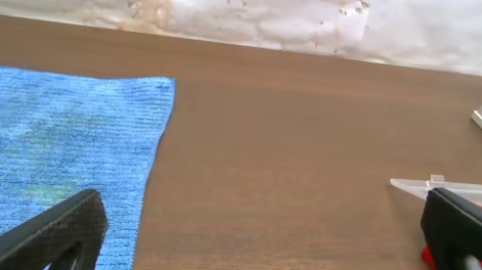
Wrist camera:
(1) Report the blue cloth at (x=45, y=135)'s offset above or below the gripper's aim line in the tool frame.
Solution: down: 4.8 inches
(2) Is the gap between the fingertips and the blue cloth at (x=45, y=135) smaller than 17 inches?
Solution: yep
